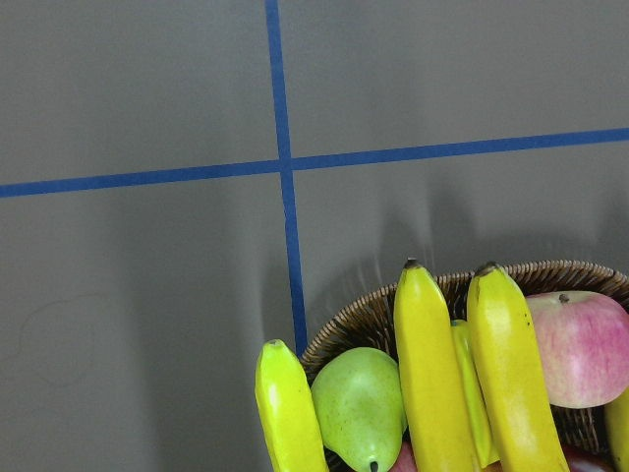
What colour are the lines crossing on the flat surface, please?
Blue
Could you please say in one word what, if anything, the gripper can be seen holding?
Nothing
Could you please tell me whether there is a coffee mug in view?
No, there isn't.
How far from the camera would you say the green pear at (359, 403) is in cm? Round it.
29 cm
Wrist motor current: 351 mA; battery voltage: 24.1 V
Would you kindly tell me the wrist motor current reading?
351 mA
